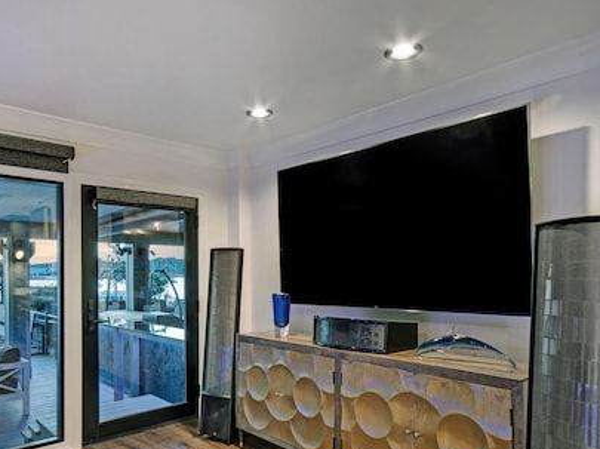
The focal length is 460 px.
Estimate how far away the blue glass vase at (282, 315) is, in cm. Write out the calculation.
Edges: (281, 292), (283, 338)
Physical size ≈ 33.6 cm
Size in pixels = sqrt((283 - 281)^2 + (338 - 292)^2) = 46 px
Distance from the camera = focal length * physical size / size in pixels = 460 * 33.6 / 46 = 336.0 cm
